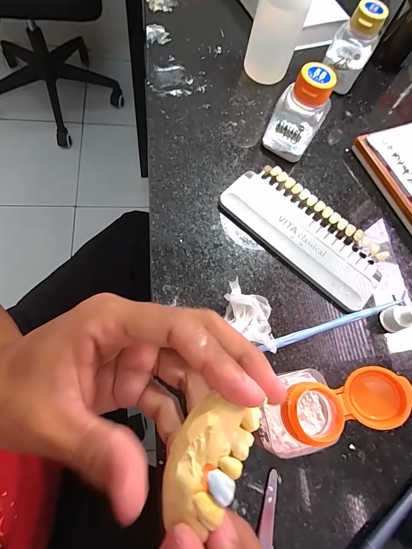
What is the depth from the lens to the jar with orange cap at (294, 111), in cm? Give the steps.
Edge pixels: (326, 65), (275, 155)
True size parallel to the image plane ≈ 9.1 cm
Size in the image = sqrt((326 - 275)^2 + (155 - 65)^2) = 103 px
Focal length ≈ 300 px
Distance = focal length * true size / size in the image = 300 * 9.1 / 103 = 26.5 cm
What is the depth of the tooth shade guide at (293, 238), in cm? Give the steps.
Edge pixels: (237, 178), (374, 289)
True size parallel to the image plane ≈ 15.2 cm
Size in the image = sqrt((374 - 237)^2 + (289 - 178)^2) = 176 px
Distance = focal length * true size / size in the image = 300 * 15.2 / 176 = 25.9 cm
